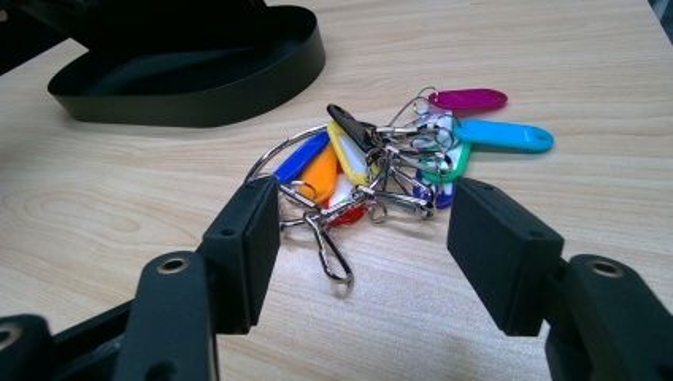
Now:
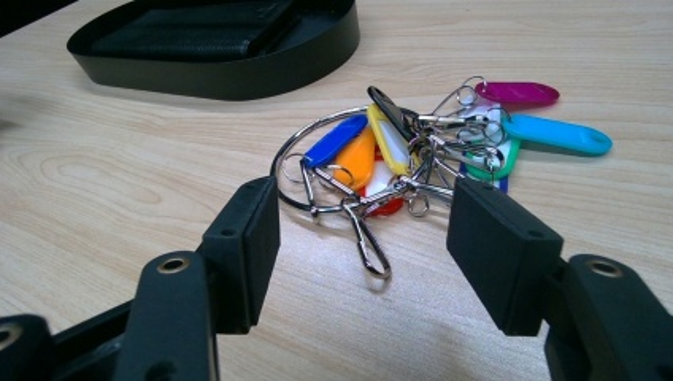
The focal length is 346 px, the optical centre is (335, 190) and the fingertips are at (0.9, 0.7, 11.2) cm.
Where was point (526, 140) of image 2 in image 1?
[476, 143]
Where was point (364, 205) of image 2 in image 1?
[324, 216]
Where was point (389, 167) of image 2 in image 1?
[350, 178]
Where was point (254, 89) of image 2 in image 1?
[227, 115]
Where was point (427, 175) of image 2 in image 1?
[384, 183]
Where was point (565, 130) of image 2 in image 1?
[512, 131]
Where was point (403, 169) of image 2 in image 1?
[363, 179]
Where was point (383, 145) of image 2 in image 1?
[343, 158]
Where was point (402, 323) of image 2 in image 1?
[362, 323]
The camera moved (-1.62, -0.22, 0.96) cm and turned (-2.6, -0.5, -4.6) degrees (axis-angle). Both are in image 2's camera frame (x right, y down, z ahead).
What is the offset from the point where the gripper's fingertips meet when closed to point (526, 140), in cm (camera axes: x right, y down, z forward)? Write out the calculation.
Match in image 1: (476, 143)
Lens distortion: small
Corrected for the turn = (476, 143) rotated by (2.6, 0.5, 4.6) degrees = (484, 138)
Shift in x = 484 - 526 = -42 px
Pixels from centre = 484 - 335 = 149 px
Depth = (focal length * move right - pixels from centre * move ahead) / shift = (346 * (-1.62) - 149 * 0.96) / (-42) = (-560.52 - 143.04) / (-42) = -703.56 / (-42) = 16.8 cm
Right of the camera = (x - centre x) * depth / focal length = (526 - 335) * 16.8 / 346 = 9.3 cm
Down from the camera = (y - centre y) * depth / focal length = (140 - 190) * 16.8 / 346 = -2.4 cm
Offset = (right, down, depth) - fingertips = (9.3, -2.4, 16.8) - (0.9, 0.7, 11.2) = (8.4, -3.1, 5.6) cm
Would the fingertips close on that exact spot? no
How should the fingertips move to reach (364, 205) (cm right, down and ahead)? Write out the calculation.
Match in image 1: (324, 216)
Lens distortion: small
Corrected for the turn = (324, 216) rotated by (2.6, 0.5, 4.6) degrees = (326, 199)
Shift in x = 326 - 364 = -38 px
Pixels from centre = 326 - 335 = -9 px
Depth = (focal length * move right - pixels from centre * move ahead) / shift = (346 * (-1.62) - (-9) * 0.96) / (-38) = (-560.52 - (-8.64)) / (-38) = -551.88 / (-38) = 14.5 cm
Right of the camera = (x - centre x) * depth / focal length = (364 - 335) * 14.5 / 346 = 1.2 cm
Down from the camera = (y - centre y) * depth / focal length = (205 - 190) * 14.5 / 346 = 0.6 cm
Offset = (right, down, depth) - fingertips = (1.2, 0.6, 14.5) - (0.9, 0.7, 11.2) = (0.3, -0.1, 3.3) cm
Would the fingertips close on that exact spot? no
